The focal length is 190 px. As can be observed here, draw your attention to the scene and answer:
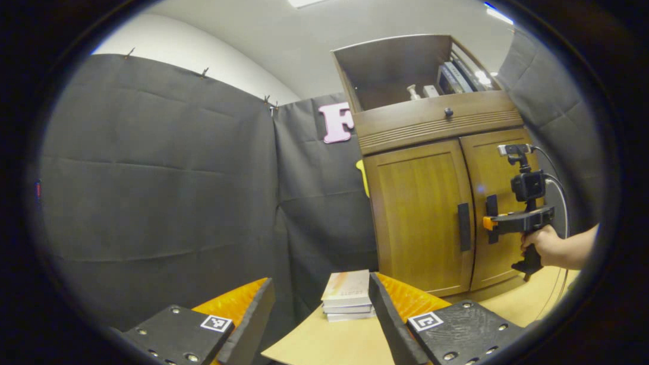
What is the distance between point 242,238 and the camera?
34.23 inches

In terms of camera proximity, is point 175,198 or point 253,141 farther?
point 253,141

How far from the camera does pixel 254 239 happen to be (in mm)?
925

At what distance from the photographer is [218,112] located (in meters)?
1.00

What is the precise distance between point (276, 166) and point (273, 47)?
198.2cm

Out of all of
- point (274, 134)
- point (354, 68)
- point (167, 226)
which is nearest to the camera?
point (167, 226)

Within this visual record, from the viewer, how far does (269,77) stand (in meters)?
2.15

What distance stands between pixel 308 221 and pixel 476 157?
39.75 inches

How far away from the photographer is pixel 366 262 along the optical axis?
1102 millimetres

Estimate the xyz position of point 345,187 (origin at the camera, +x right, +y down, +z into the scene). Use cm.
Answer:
(13.1, 3.7, 120.8)

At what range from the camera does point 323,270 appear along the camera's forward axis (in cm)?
111.5

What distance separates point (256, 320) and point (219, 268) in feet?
2.73

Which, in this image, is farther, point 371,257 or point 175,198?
point 371,257

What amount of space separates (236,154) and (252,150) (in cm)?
14.7

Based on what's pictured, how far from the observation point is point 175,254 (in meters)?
0.57

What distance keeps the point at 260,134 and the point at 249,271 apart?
1.04 meters

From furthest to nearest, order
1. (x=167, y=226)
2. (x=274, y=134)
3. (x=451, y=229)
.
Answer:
(x=274, y=134) → (x=167, y=226) → (x=451, y=229)

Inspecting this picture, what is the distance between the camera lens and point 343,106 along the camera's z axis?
135.4 cm

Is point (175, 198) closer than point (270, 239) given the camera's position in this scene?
Yes

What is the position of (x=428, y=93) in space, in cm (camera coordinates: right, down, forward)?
(44.1, -42.7, 63.7)

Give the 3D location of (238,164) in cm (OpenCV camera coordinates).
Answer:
(-50.0, -11.8, 102.5)

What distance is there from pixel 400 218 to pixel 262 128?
3.944 ft

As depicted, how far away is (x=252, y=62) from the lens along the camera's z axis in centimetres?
193.2
